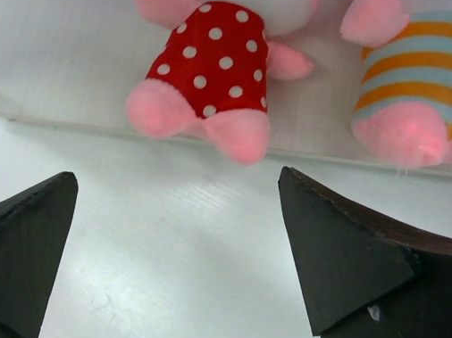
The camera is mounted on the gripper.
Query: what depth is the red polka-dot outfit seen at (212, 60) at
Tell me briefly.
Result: The camera sees the red polka-dot outfit seen at (212, 60) at a depth of 8.5 inches.
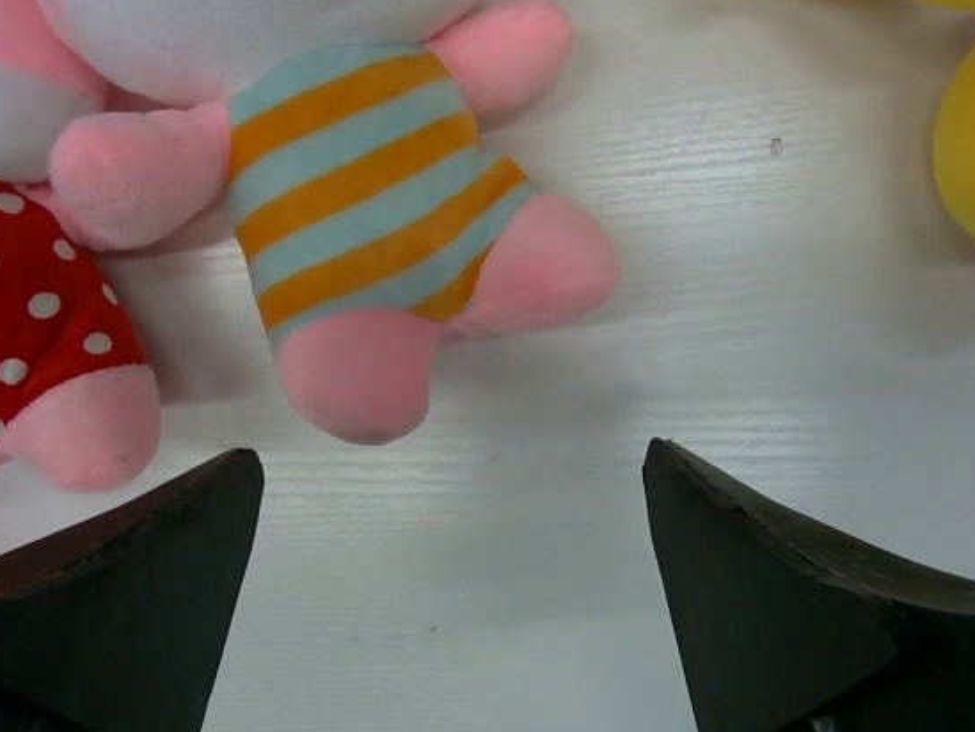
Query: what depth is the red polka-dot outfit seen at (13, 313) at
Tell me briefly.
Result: The camera sees the red polka-dot outfit seen at (13, 313) at a depth of 7.5 inches.
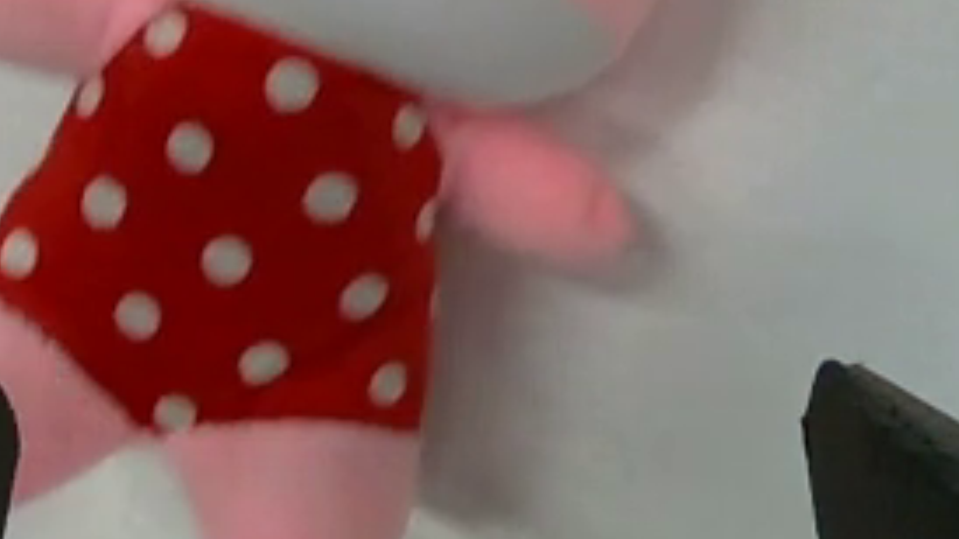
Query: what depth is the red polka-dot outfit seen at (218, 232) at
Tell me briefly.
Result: The camera sees the red polka-dot outfit seen at (218, 232) at a depth of 8.9 inches.
